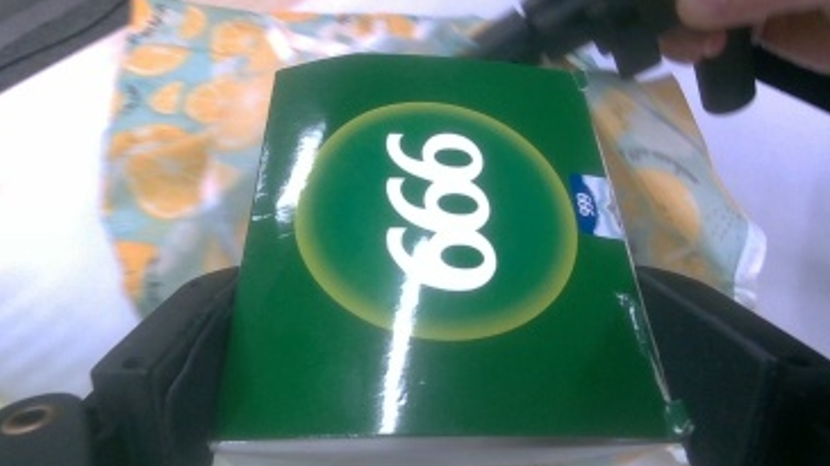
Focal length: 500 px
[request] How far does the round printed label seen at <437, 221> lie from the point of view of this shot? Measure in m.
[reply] 0.082m
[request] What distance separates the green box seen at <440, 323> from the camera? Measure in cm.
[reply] 7.3cm
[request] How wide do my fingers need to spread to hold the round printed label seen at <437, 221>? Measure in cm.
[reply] 4.7cm
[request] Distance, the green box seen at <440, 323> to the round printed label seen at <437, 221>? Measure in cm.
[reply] 1.8cm
